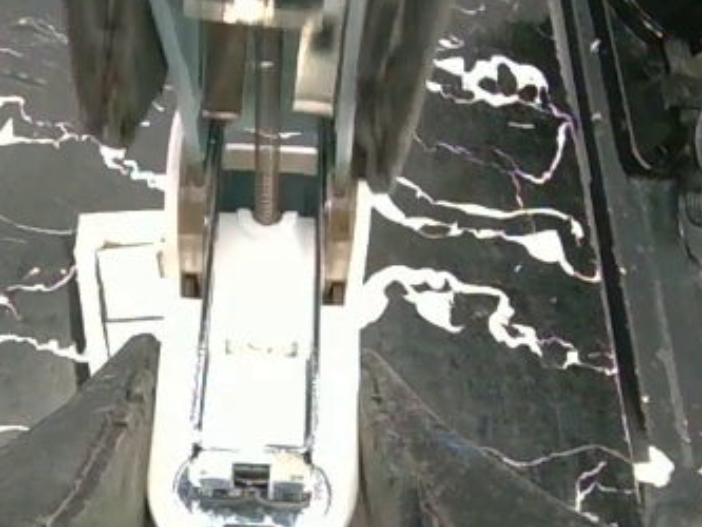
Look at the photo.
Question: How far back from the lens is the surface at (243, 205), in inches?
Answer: Roughly 4.4 in

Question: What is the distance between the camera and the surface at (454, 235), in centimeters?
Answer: Roughly 35.3 cm

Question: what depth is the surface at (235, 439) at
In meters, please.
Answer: Roughly 0.108 m

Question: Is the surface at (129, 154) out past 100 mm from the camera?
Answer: Yep

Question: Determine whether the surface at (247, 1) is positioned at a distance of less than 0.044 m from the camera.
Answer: Nope

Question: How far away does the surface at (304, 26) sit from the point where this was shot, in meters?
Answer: Roughly 0.088 m

